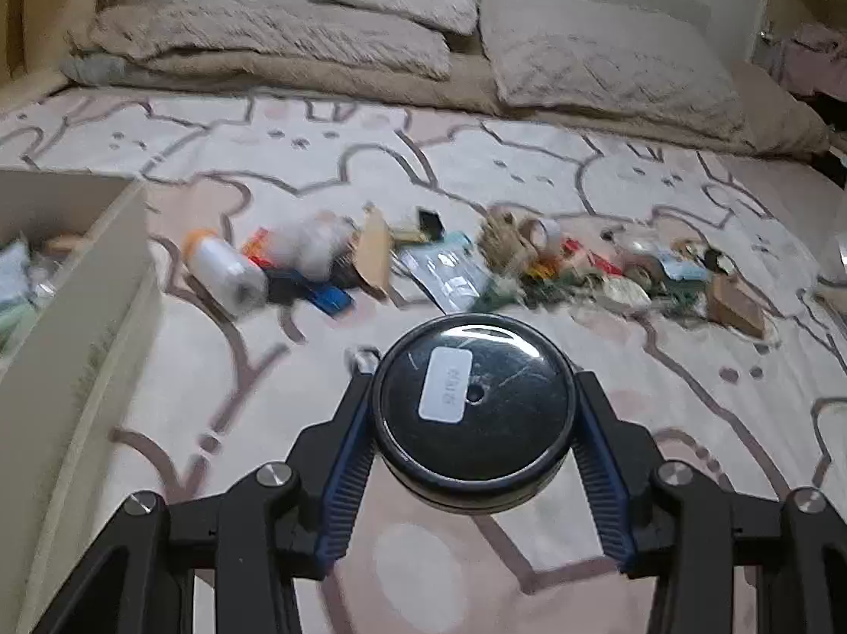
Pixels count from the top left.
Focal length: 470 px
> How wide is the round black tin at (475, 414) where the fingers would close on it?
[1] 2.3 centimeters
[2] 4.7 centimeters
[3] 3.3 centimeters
2
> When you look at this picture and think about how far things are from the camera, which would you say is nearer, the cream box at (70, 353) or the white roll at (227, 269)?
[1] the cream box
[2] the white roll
1
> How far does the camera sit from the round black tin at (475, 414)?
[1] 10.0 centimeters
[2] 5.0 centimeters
1
